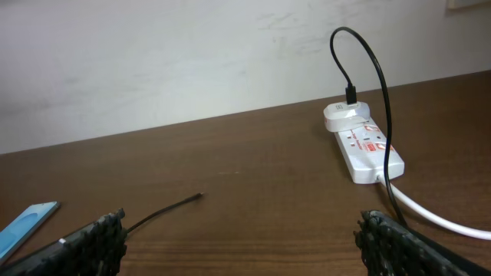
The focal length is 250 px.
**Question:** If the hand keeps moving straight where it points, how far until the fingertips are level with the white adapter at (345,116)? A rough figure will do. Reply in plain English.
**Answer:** The fingertips would draw level with the white adapter at (345,116) after a forward move of 301 mm.

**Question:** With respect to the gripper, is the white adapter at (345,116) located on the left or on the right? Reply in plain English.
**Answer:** To bring the tool in line with the white adapter at (345,116), nudge it right.

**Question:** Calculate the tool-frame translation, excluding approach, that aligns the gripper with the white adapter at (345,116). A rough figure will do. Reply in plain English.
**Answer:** The alignment correction needed for the white adapter at (345,116) in gripper coordinates is 160 mm right and 62 mm down.

